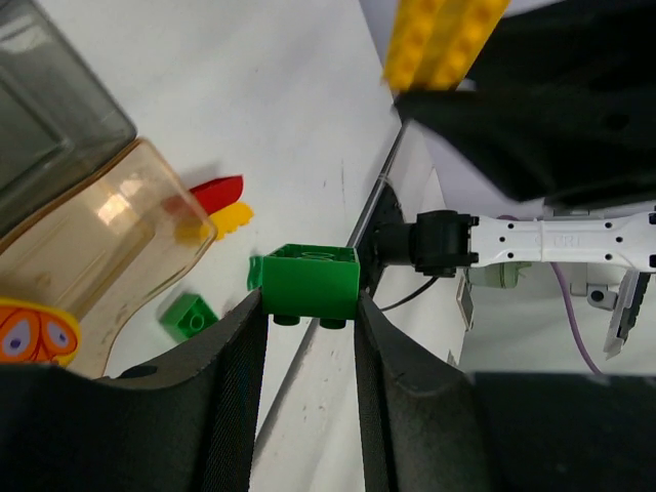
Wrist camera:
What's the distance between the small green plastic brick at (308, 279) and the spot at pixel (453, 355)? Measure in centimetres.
94.3 cm
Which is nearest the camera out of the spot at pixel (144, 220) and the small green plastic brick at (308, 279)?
the small green plastic brick at (308, 279)
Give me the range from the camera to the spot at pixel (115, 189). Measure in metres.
0.278 m
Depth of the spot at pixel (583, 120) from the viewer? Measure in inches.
5.3 in
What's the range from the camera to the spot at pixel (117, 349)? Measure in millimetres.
282 mm
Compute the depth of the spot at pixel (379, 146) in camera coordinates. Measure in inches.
25.0 in
